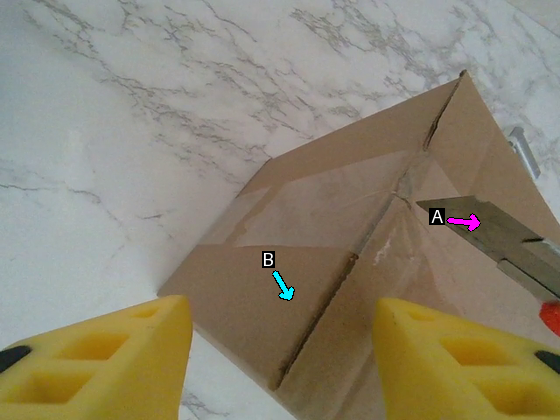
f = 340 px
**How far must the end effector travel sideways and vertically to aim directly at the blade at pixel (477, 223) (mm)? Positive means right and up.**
53, 24

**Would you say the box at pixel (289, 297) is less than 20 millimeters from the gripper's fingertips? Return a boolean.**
True

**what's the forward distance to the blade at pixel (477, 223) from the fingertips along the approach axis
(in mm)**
11

